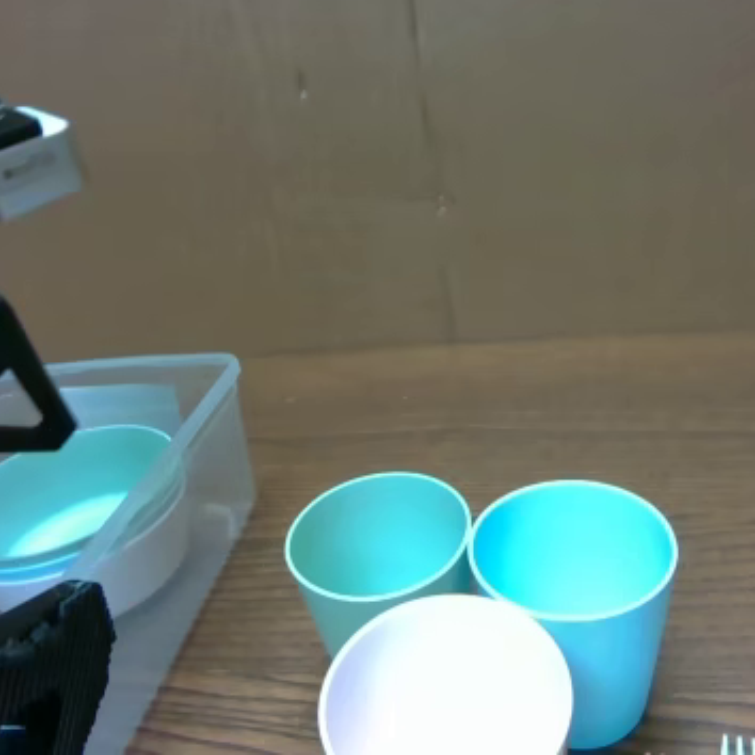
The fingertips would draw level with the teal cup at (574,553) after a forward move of 165mm.
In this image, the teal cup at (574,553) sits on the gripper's right.
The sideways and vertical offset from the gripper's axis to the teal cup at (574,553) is 61mm right and 124mm down.
